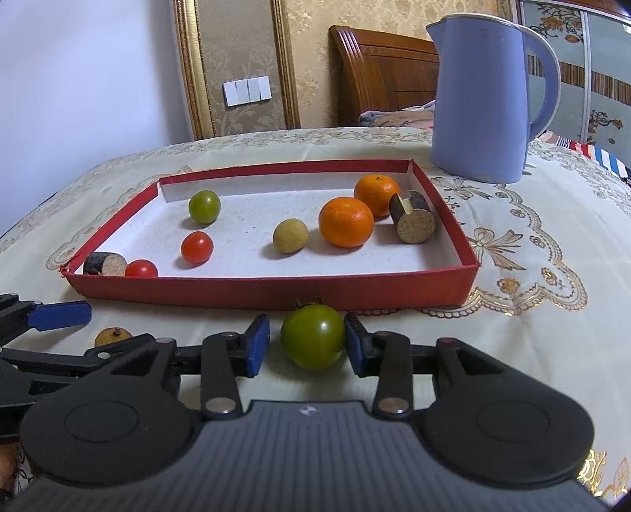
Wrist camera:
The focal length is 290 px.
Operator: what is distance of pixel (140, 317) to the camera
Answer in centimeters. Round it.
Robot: 19
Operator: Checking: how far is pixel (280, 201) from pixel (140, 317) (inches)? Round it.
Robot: 7
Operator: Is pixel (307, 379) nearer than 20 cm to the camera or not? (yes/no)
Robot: yes
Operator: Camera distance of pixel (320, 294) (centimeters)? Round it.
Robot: 17
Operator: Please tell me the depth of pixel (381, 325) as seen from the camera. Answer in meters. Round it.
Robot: 0.17
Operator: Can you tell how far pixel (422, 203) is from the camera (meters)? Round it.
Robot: 0.22
